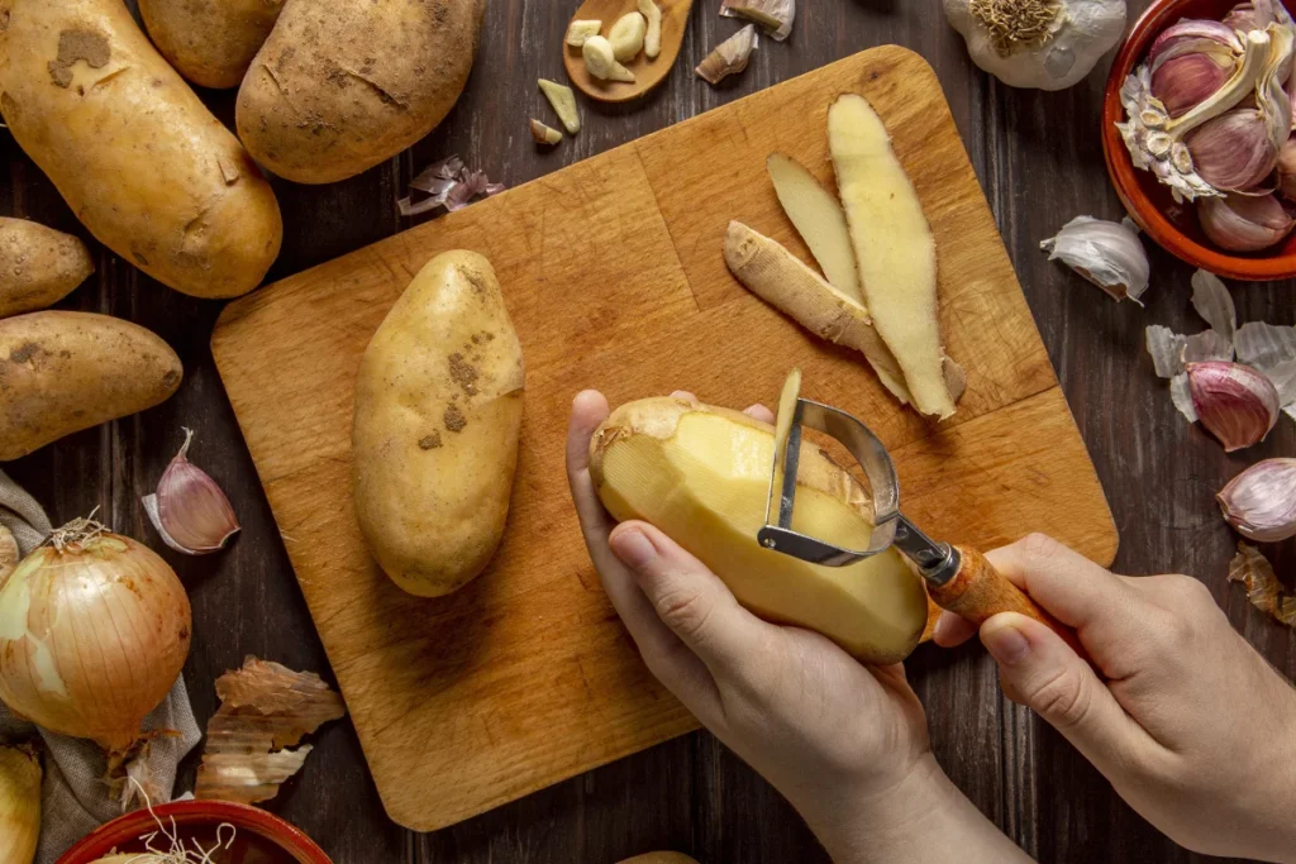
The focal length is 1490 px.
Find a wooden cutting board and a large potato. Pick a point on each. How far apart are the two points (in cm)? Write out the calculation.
Wooden cutting board: at (628, 338), depth ~ 55.4 cm
Large potato: at (437, 428), depth ~ 51.3 cm
Gap across the image ~ 7.3 cm
Depth gap = 55.4 - 51.3 = 4.1 cm
Distance = sqrt(gap across the image**2 + depth gap**2) = sqrt(7.3**2 + 4.1**2) = 8.4 cm
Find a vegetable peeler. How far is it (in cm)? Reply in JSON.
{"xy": [892, 528], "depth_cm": 45.4}
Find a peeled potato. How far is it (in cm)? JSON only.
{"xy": [727, 518], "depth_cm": 47.1}
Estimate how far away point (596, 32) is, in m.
0.56
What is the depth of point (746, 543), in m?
0.47
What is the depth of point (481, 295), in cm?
52.4
